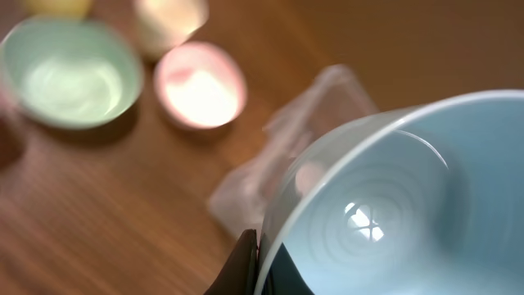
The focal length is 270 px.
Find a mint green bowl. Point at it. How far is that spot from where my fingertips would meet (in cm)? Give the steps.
Where the fingertips would meet: pixel (259, 242), depth ≈ 9.5 cm
Mint green bowl: pixel (71, 68), depth ≈ 30.1 cm
Ahead = object depth − fingertip depth = 30.1 − 9.5 = 20.6 cm
Right of the fingertips ≈ -21.7 cm
Down from the fingertips ≈ -12.5 cm
Total distance = √(ahead² + right² + down²) = √(20.6² + (-21.7)² + (-12.5)²) = 32.4 cm
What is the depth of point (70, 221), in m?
0.270
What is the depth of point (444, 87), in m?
0.544
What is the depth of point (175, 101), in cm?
36.4
